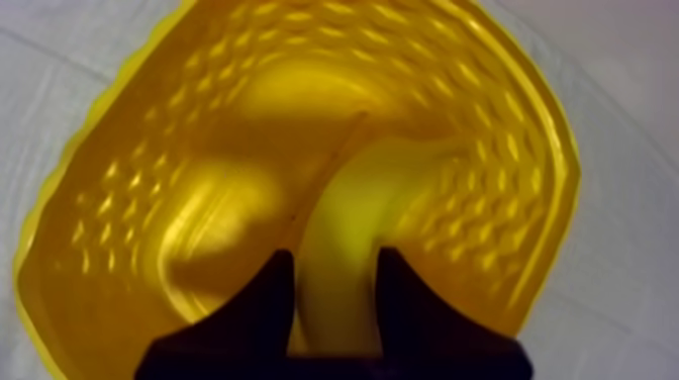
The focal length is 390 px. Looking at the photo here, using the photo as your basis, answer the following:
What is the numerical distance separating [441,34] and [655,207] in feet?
1.026

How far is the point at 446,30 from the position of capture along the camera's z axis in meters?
0.170

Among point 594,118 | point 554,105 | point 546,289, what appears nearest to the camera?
point 554,105

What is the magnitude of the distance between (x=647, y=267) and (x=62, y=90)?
1.674 ft

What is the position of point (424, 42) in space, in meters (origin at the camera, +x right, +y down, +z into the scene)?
(0.037, -0.073, 0.183)

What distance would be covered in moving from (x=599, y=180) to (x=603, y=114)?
0.200 feet

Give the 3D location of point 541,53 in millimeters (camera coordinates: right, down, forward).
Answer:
(153, -111, 277)

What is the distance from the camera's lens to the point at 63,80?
0.642 ft

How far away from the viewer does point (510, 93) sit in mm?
174

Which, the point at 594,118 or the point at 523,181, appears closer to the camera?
the point at 523,181

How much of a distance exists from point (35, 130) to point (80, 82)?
4.4cm

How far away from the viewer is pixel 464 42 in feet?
0.558

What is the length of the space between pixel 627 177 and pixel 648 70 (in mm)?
102

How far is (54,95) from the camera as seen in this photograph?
194mm

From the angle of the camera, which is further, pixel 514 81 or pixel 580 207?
pixel 580 207

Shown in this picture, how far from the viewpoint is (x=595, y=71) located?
28.3 centimetres

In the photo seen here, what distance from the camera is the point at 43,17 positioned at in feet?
0.630

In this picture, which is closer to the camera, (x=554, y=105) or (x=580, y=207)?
(x=554, y=105)

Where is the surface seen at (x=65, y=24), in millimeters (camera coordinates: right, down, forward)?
(-193, -113, 197)

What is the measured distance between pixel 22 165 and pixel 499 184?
287 millimetres

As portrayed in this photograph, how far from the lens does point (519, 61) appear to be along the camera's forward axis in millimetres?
161

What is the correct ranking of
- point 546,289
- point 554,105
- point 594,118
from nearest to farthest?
point 554,105, point 546,289, point 594,118

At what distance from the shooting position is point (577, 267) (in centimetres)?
27.9
